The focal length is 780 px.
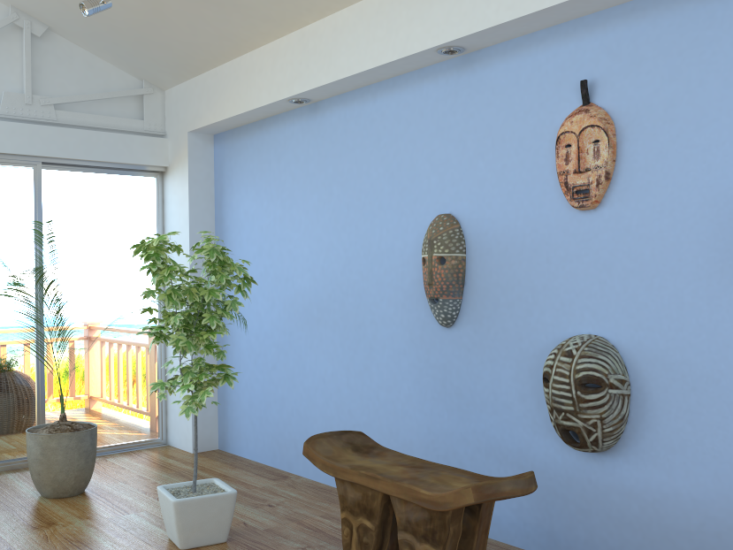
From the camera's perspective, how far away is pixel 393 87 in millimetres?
4011

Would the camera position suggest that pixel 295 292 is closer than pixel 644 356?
No

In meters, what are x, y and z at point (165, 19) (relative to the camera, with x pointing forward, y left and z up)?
(4.59, 1.18, 1.51)

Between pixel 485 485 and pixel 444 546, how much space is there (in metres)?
0.32

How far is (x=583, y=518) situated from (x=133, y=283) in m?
3.57

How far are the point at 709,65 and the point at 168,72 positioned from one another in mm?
3656

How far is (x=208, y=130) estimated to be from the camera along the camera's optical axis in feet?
17.4

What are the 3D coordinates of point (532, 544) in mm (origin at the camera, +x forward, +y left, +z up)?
(3347, -705, -1144)

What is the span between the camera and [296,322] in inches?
185

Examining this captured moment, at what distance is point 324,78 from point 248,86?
2.54 feet

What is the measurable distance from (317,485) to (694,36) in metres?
3.00

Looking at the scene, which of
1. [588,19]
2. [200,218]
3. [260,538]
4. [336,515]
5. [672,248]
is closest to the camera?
[672,248]

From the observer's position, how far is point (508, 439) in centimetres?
344

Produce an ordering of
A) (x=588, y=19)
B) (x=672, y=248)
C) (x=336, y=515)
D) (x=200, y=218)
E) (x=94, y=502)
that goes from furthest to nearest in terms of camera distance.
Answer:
(x=200, y=218) → (x=94, y=502) → (x=336, y=515) → (x=588, y=19) → (x=672, y=248)

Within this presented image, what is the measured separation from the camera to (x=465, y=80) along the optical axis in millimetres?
3624

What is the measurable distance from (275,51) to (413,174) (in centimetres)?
124

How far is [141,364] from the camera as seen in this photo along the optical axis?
18.2 feet

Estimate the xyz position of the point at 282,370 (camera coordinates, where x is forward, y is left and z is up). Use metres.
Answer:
(4.82, 0.52, -0.59)

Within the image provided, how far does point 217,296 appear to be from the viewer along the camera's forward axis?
3419 millimetres

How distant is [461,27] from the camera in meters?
3.37

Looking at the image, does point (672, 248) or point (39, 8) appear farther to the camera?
point (39, 8)

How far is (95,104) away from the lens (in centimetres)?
534

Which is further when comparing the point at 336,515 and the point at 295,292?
the point at 295,292
